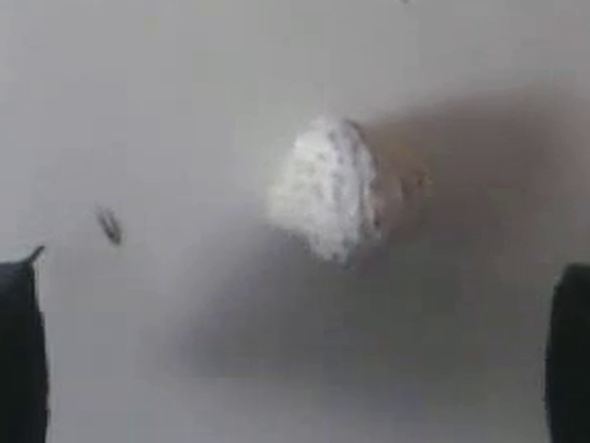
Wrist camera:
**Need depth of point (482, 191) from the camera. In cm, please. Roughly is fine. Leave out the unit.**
14

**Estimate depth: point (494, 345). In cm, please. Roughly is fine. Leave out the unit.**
15

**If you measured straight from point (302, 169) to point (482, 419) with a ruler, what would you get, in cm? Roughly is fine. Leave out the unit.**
4

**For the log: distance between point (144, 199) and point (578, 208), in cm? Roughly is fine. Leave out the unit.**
6

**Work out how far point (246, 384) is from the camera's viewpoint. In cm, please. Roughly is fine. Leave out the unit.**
14

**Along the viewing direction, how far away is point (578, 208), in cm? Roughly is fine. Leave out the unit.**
15

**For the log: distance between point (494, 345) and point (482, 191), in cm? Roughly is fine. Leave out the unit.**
2

